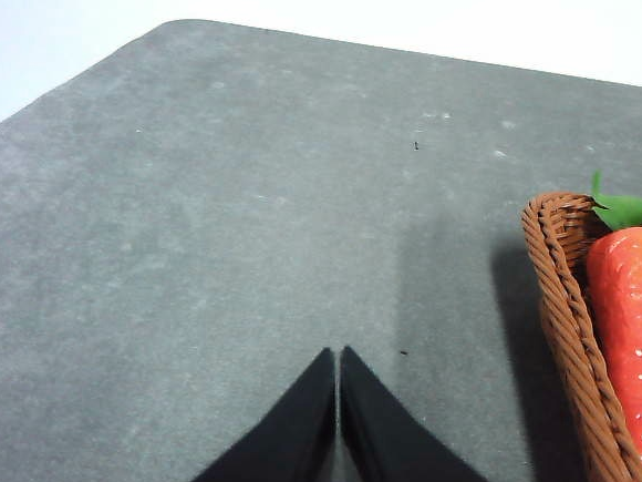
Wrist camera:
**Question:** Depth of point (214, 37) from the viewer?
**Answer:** 67.6 centimeters.

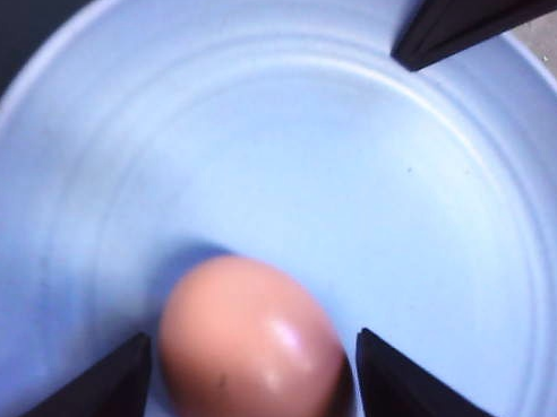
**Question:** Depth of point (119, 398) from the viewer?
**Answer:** 9.7 centimeters.

